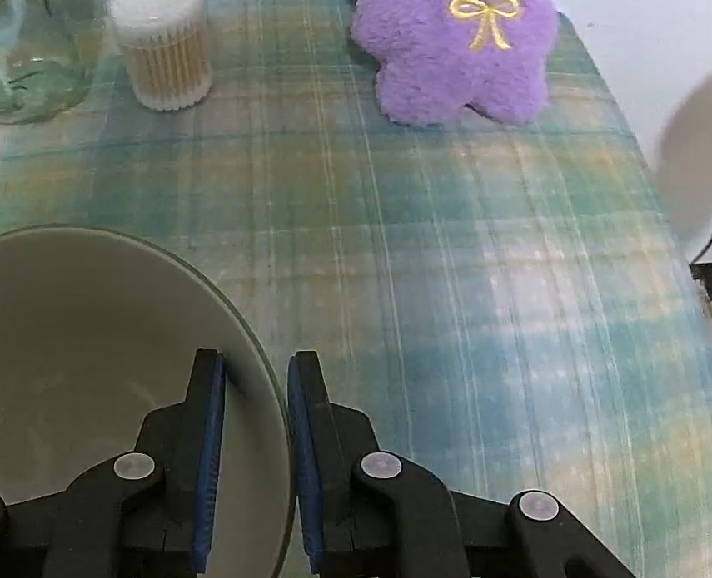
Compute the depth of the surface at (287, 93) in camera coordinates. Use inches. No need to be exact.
12 in
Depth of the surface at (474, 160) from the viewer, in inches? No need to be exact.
12 in
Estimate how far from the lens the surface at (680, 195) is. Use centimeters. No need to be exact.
74 cm
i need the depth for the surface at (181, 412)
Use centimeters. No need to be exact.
9 cm
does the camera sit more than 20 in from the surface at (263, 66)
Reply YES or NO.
NO
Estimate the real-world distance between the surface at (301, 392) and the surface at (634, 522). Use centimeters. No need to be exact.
22 cm
